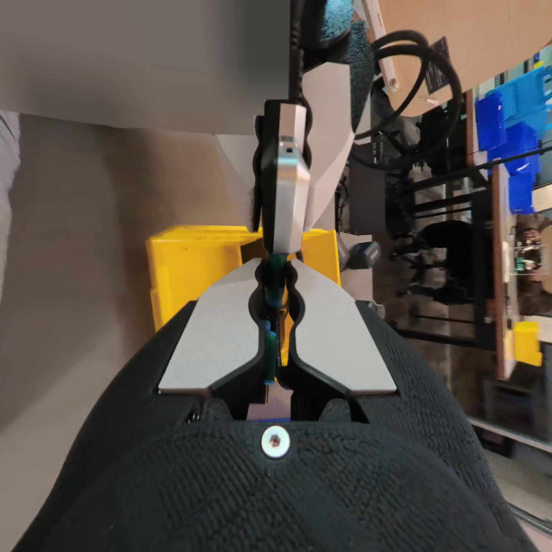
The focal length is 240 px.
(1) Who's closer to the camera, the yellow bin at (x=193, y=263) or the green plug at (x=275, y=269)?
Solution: green plug
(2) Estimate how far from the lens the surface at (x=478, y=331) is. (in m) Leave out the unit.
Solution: 1.37
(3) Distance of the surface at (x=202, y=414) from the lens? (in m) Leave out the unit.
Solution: 0.06
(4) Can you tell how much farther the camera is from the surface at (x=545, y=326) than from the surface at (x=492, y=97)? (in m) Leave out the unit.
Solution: 0.52
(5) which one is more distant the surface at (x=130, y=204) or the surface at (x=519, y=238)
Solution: surface at (x=519, y=238)
